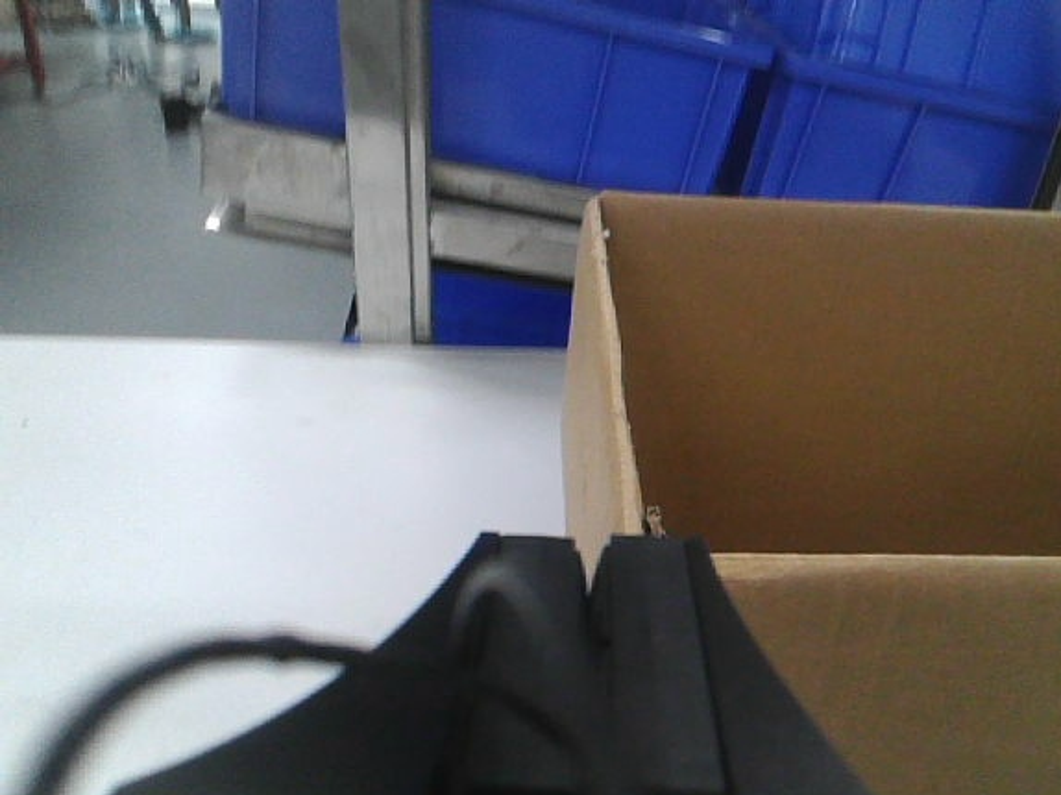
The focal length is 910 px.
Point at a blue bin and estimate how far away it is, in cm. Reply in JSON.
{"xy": [847, 134], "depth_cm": 84.0}
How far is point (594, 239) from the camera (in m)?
0.408
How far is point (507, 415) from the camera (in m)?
0.751
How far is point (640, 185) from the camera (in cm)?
85.0
